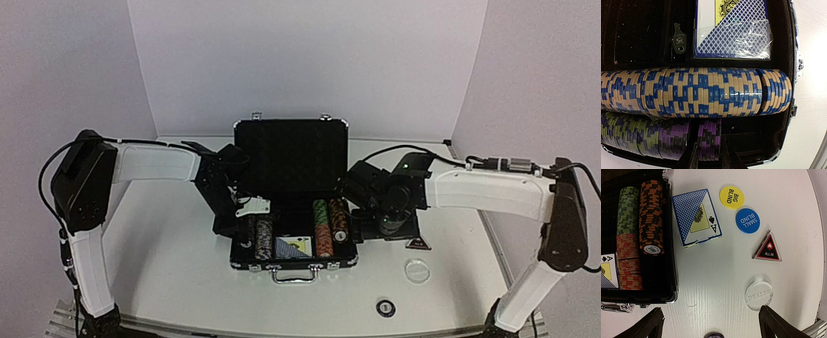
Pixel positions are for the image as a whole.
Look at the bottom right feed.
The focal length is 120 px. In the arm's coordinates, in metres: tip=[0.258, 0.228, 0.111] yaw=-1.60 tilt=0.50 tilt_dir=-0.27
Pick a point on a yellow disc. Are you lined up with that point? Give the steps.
Yellow disc: pixel (731, 197)
Where the gripper would land: (702, 284)
Error right in the image ≈ 0.057 m
Error up in the image ≈ 0.163 m
Image right, in the arm's axes = (cos(yaw), sin(yaw)) = (cos(-1.60), sin(-1.60)) = (-0.029, -1.000)
Image up, in the arm's axes = (-sin(yaw), cos(yaw)) = (1.000, -0.029)
Move = error right × image right + error up × image up = 0.057 × (-0.029, -1.000) + 0.163 × (1.000, -0.029) = (0.161, -0.062) m
Goal = tip + move = (0.258, 0.228) + (0.161, -0.062) = (0.419, 0.166) m
Length of the move = √(0.161² + (-0.062)²) = 0.173 m
Lined up (within 0.02 m)? 0.173 ≥ 0.02, so no
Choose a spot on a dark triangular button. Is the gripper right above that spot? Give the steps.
Dark triangular button: pixel (767, 248)
Where the gripper would land: (702, 284)
Error right in the image ≈ 0.127 m
Error up in the image ≈ 0.064 m
Image right, in the arm's axes = (cos(yaw), sin(yaw)) = (cos(-1.60), sin(-1.60)) = (-0.029, -1.000)
Image up, in the arm's axes = (-sin(yaw), cos(yaw)) = (1.000, -0.029)
Move = error right × image right + error up × image up = 0.127 × (-0.029, -1.000) + 0.064 × (1.000, -0.029) = (0.060, -0.129) m
Goal = tip + move = (0.258, 0.228) + (0.060, -0.129) = (0.318, 0.099) m
Length of the move = √(0.060² + (-0.129)²) = 0.142 m
Lined up (within 0.02 m)? 0.142 ≥ 0.02, so no
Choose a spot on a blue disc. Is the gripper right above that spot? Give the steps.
Blue disc: pixel (747, 221)
Where the gripper would land: (702, 284)
Error right in the image ≈ 0.087 m
Error up in the image ≈ 0.117 m
Image right, in the arm's axes = (cos(yaw), sin(yaw)) = (cos(-1.60), sin(-1.60)) = (-0.029, -1.000)
Image up, in the arm's axes = (-sin(yaw), cos(yaw)) = (1.000, -0.029)
Move = error right × image right + error up × image up = 0.087 × (-0.029, -1.000) + 0.117 × (1.000, -0.029) = (0.114, -0.090) m
Goal = tip + move = (0.258, 0.228) + (0.114, -0.090) = (0.372, 0.138) m
Length of the move = √(0.114² + (-0.090)²) = 0.145 m
Lined up (within 0.02 m)? 0.145 ≥ 0.02, so no
